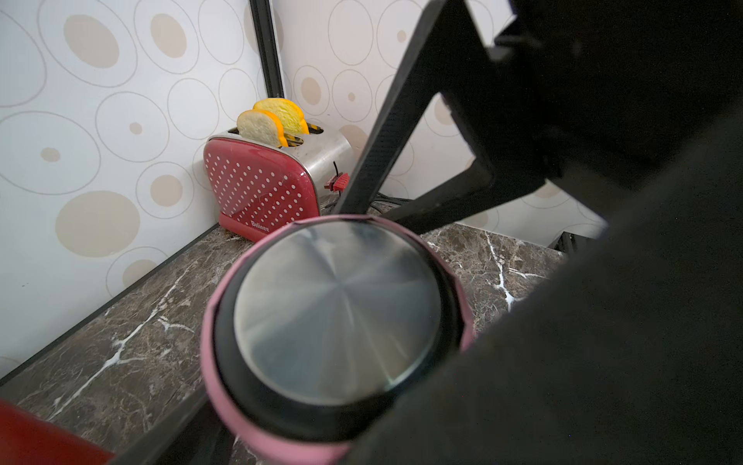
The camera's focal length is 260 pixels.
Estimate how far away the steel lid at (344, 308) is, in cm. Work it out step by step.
Real size ≈ 4.7 cm
Endpoints: (237, 345), (435, 278)
Apparent size = √((435 − 237)² + (345 − 278)²) = 209 px
Distance = focal length × real size / apparent size = 260 × 4.7 / 209 = 5.8 cm
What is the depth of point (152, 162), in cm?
47.2
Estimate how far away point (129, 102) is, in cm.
41.9
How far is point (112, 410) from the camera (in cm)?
31.5
